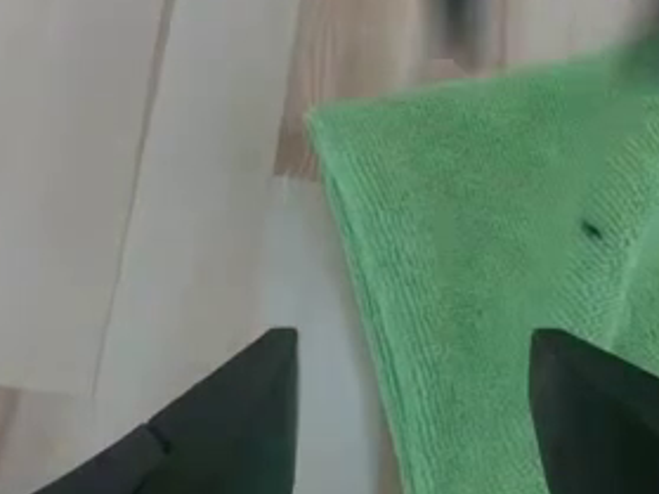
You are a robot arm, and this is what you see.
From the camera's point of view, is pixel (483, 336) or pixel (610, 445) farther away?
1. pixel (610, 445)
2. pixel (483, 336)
2
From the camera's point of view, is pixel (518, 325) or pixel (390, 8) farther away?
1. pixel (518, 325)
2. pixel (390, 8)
2
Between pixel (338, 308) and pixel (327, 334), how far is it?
0.9 centimeters.
